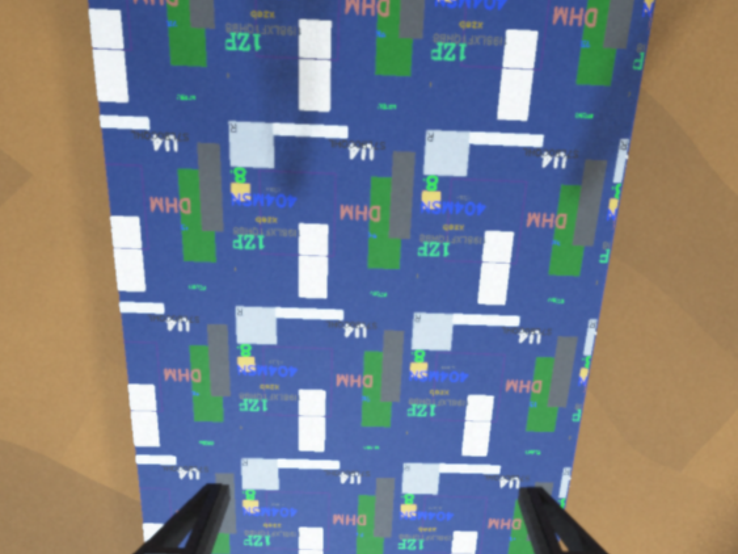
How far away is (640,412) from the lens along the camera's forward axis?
0.200m

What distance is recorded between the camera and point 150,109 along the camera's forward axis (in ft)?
0.527

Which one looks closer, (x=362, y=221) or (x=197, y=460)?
(x=362, y=221)

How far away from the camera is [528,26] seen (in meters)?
0.154

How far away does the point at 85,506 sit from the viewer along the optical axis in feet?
0.697

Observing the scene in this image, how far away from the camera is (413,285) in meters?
0.176

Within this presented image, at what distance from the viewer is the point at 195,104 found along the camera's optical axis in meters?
0.160

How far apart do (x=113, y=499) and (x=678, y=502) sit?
0.199 meters

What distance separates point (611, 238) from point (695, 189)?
1.20 inches

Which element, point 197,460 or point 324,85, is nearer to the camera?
point 324,85

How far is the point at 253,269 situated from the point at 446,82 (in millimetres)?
74

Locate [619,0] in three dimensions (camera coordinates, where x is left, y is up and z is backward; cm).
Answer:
(-6.3, 6.9, -15.2)

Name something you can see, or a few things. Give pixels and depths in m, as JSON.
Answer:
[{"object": "book", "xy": [363, 257], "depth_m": 0.173}]

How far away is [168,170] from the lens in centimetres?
16.6

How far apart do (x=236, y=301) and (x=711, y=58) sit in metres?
0.149

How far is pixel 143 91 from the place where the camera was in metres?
0.159

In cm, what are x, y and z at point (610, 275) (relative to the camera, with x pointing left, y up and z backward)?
(-7.4, 0.1, -18.5)
